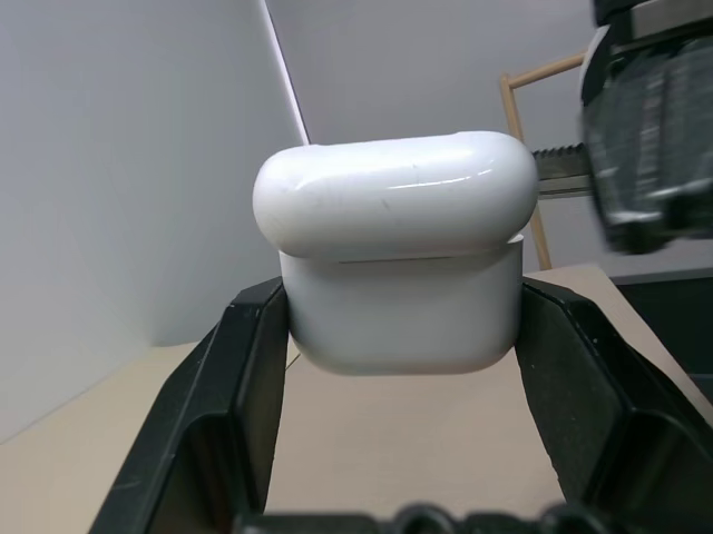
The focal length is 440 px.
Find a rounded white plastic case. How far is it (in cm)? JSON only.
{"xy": [397, 239], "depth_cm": 7.2}
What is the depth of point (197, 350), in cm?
6.8
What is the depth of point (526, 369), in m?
0.087
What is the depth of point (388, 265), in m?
0.082
